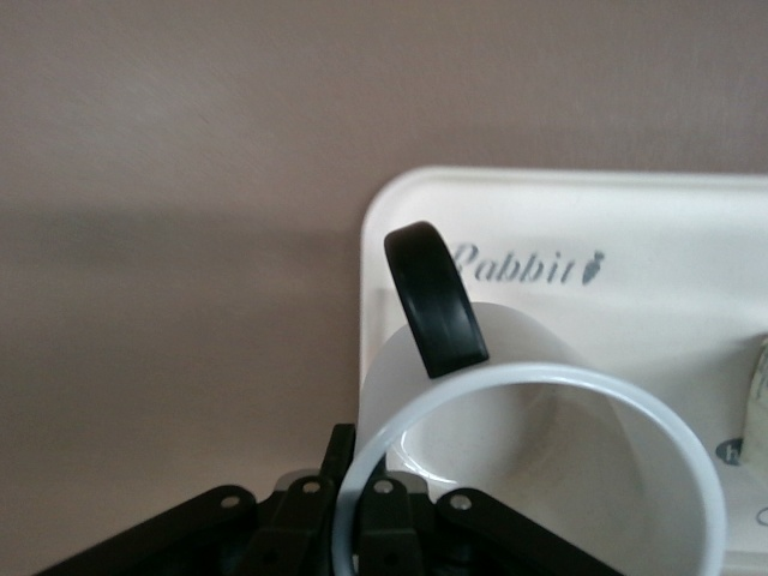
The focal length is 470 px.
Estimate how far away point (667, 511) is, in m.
0.123
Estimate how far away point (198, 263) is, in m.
0.241
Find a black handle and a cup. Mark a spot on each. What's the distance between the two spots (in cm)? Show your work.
Black handle: pixel (433, 301), depth: about 10.4 cm
Cup: pixel (527, 414), depth: about 18.3 cm
Difference in the image plane: about 6.4 cm
Depth difference = 18.3 - 10.4 = 7.9 cm
Distance = sqrt(difference in the image plane^2 + depth difference^2) = sqrt(6.4^2 + 7.9^2) = 10.2 cm
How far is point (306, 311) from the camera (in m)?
0.244
